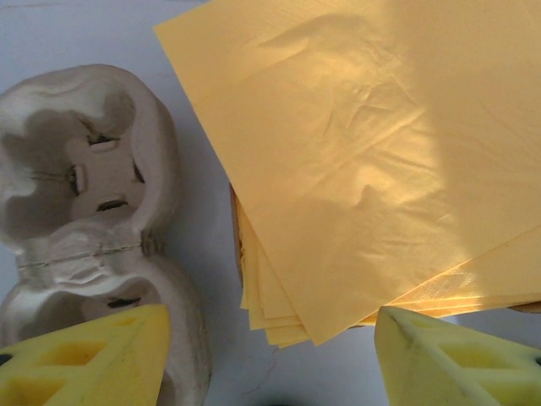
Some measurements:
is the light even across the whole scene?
no, there's a brighter patch with a shadow beside it on the right side.
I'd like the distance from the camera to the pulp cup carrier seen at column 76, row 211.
Close to 21.6 cm.
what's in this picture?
a stack of yellow-orange sheets next to a grey molded pulp carrier on a pale surface, with two yellow gripper fingers at the bottom.
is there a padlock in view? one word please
no
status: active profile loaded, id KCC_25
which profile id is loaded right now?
the loaded profile id is KCC_25.
